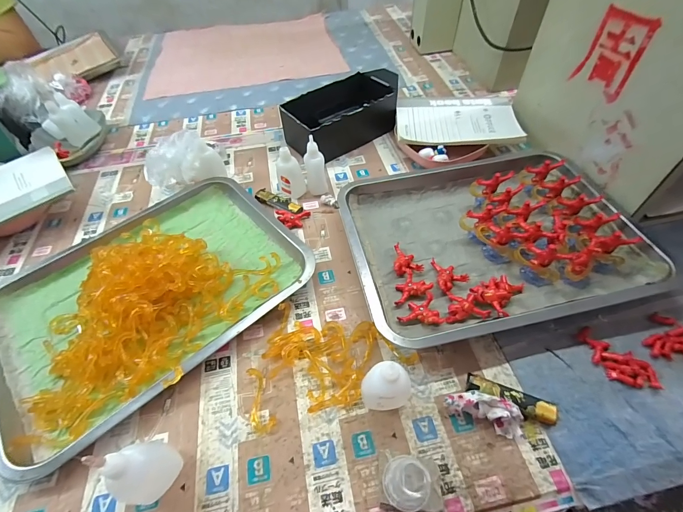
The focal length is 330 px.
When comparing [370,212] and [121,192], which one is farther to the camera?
[121,192]

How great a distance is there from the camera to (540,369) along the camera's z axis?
13.26 inches

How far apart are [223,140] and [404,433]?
561 millimetres

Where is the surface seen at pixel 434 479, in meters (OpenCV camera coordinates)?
(0.078, 0.187, 0.277)

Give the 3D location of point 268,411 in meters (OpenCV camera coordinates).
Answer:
(-0.072, 0.151, 0.322)

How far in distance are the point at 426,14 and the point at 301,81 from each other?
1.016 feet

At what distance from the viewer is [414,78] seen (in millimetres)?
717

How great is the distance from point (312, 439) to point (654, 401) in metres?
0.325

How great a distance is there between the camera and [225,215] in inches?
19.14

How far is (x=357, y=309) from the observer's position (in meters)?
0.387

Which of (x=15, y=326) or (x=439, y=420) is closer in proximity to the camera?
(x=439, y=420)

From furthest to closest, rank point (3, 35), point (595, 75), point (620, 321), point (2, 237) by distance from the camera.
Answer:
point (3, 35)
point (2, 237)
point (595, 75)
point (620, 321)

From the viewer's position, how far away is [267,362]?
35.1cm

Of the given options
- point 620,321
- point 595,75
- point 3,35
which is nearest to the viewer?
point 620,321

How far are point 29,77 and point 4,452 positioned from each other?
2.208 feet

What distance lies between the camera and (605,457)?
28.8 centimetres

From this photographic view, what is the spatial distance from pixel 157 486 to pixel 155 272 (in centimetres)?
20.2

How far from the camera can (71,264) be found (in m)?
0.445

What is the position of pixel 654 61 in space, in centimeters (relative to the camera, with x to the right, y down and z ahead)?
(33.4, -20.8, 35.2)

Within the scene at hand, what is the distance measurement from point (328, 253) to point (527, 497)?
0.315 m

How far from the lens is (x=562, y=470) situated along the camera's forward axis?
0.934 ft

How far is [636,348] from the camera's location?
0.346 metres

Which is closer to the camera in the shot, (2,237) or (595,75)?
(595,75)
